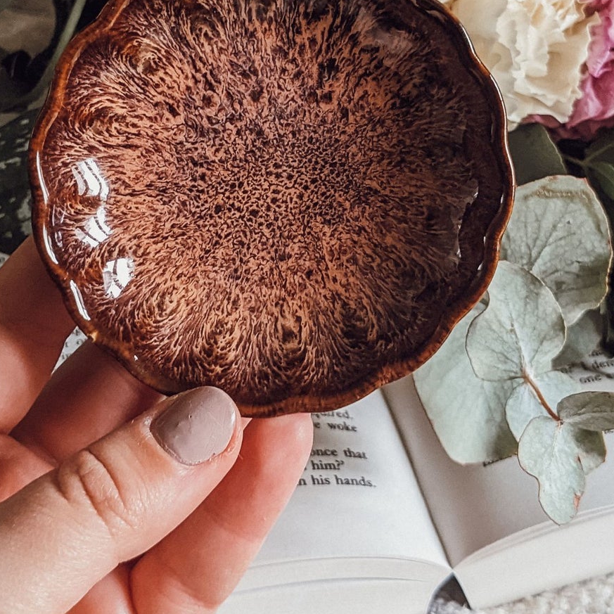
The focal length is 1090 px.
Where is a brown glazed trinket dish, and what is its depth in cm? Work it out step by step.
Pixel: (273, 176)
Opposite edges: (36, 203), (506, 152)
Size in the image = √((506 − 36)² + (203 − 152)²) = 473 px
Actual size ≈ 10.3 cm
Distance = focal length × actual size ÷ size in the image = 1090 × 10.3 ÷ 473 = 23.7 cm
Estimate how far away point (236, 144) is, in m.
0.238
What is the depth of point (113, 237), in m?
0.239
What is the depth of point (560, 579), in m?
0.315
